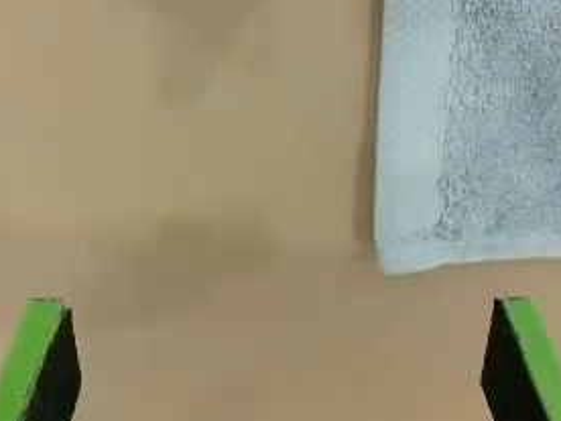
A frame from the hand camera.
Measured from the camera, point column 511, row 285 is 214mm away.
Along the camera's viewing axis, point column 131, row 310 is 210mm out.
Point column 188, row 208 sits 196mm from the camera.
